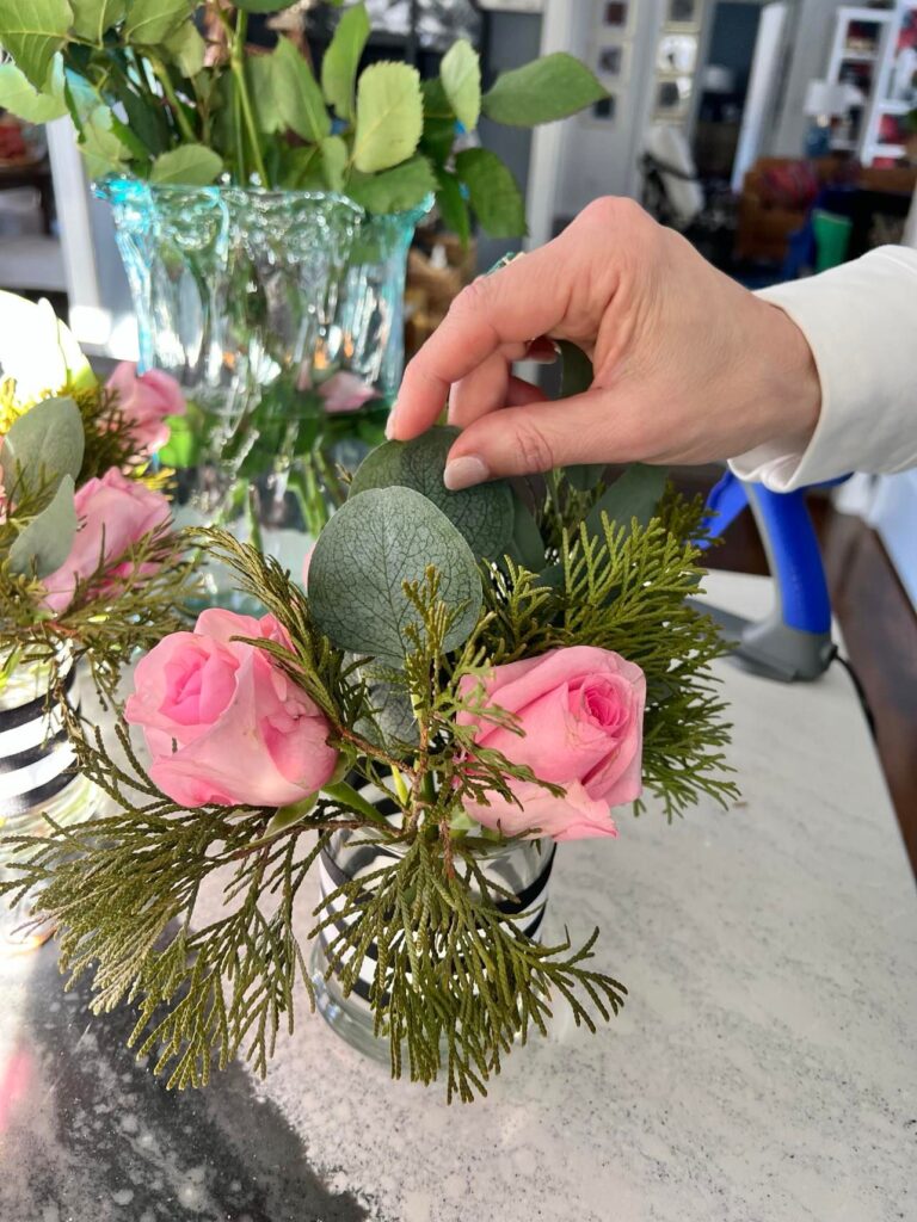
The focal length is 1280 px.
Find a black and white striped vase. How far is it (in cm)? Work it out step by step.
Position in the image: (367, 859)
Edges: (311, 974), (551, 843)
Apparent size = √((551 - 311)² + (974 - 843)²) = 273 px
Real size ≈ 9.1 cm
Distance from the camera = focal length · real size / apparent size = 1280 · 9.1 / 273 = 42.7 cm
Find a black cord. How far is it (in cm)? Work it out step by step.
Position in the image: (857, 689)
Edges: (835, 646), (874, 741)
Apparent size = √((874 - 835)² + (741 - 646)²) = 103 px
Real size ≈ 5.8 cm
Distance from the camera = focal length · real size / apparent size = 1280 · 5.8 / 103 = 72.1 cm
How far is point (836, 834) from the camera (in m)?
0.575
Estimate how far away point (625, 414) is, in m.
0.448
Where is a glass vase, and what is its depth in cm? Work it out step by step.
Position in the image: (264, 343)
Edges: (242, 189), (297, 573)
Apparent size = √((297 - 242)² + (573 - 189)²) = 388 px
Real size ≈ 19.6 cm
Distance from the camera = focal length · real size / apparent size = 1280 · 19.6 / 388 = 64.7 cm
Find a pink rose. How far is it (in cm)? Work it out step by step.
Position in the image: (227, 716)
Edges: (157, 646), (306, 797)
Apparent size = √((306 - 157)² + (797 - 646)²) = 212 px
Real size ≈ 5.8 cm
Distance from the camera = focal length · real size / apparent size = 1280 · 5.8 / 212 = 35.0 cm
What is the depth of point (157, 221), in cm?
58.4
